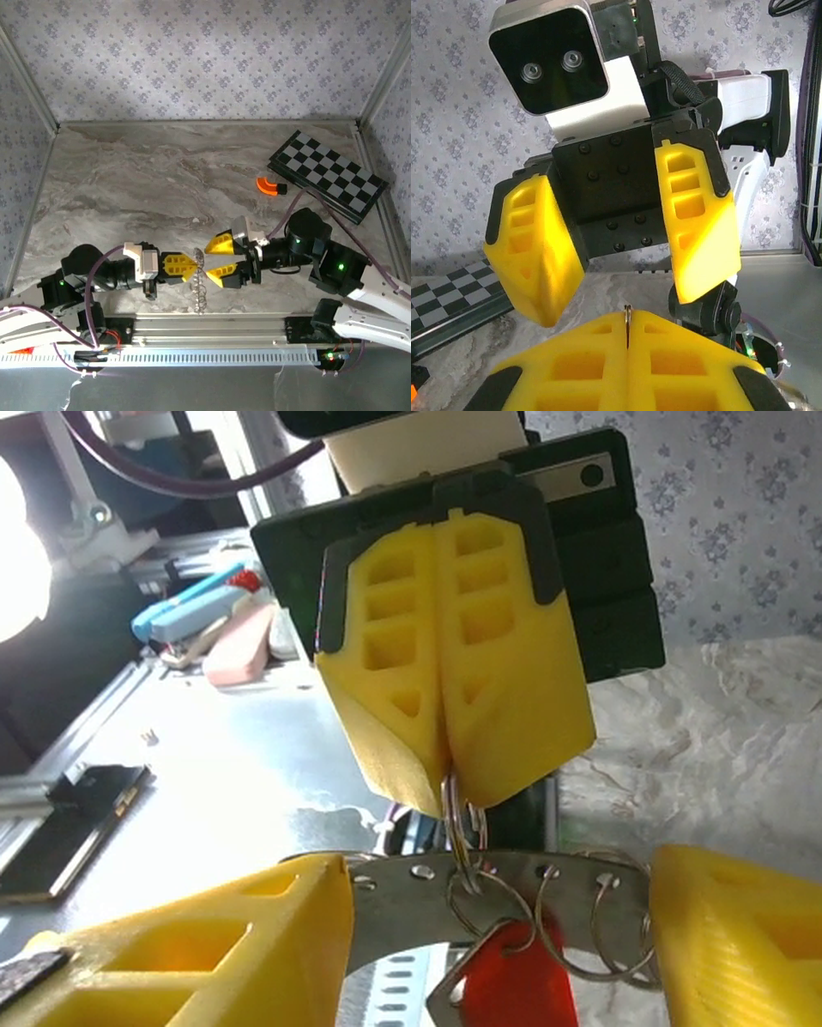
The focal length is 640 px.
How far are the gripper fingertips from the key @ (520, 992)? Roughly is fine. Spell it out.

Four centimetres.

